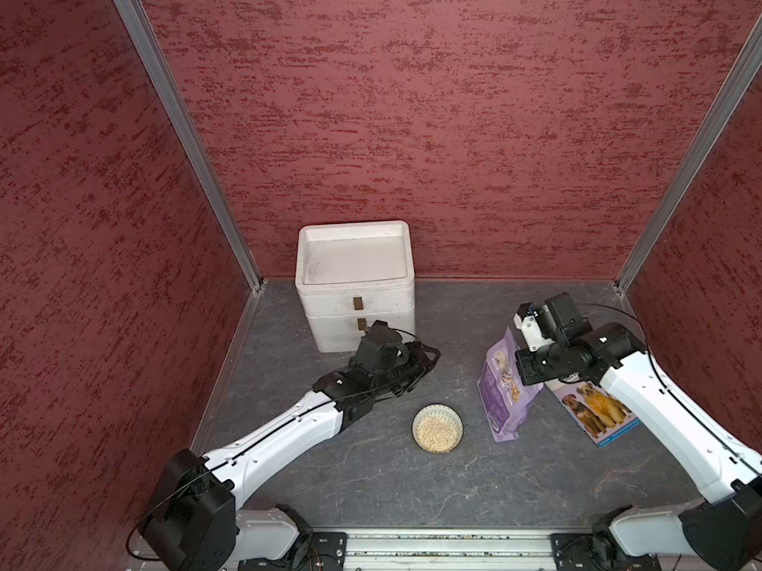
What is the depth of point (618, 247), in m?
1.168
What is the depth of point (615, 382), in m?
0.508
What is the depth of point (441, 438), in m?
0.853
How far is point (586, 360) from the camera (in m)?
0.527
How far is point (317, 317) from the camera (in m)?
0.942
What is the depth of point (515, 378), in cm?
80.9
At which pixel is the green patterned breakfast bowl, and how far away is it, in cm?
(436, 428), 86.6 cm
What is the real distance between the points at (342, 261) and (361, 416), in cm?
45.0
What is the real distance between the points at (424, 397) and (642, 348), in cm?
56.4
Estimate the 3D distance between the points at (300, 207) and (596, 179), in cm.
79.3
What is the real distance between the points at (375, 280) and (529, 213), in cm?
49.1
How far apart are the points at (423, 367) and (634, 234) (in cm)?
82.5
